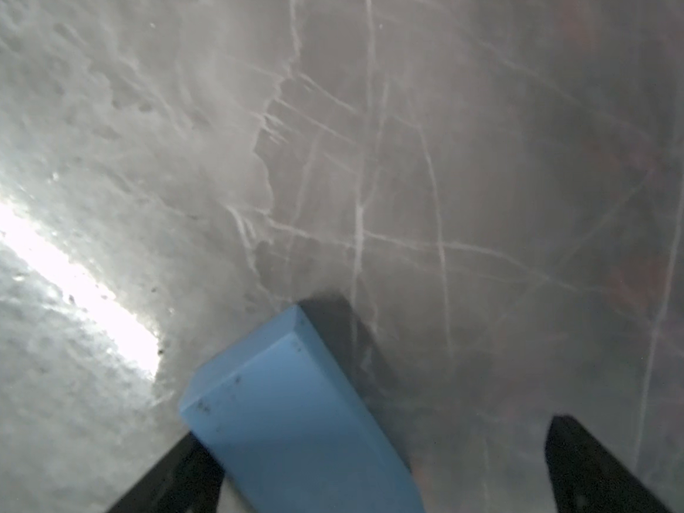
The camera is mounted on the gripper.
jaw alignment to the scuffed light blue rectangular block at (x=272, y=410): left by 2.3 centimetres, up by 2.0 centimetres
depth of the scuffed light blue rectangular block at (x=272, y=410): 8.0 centimetres
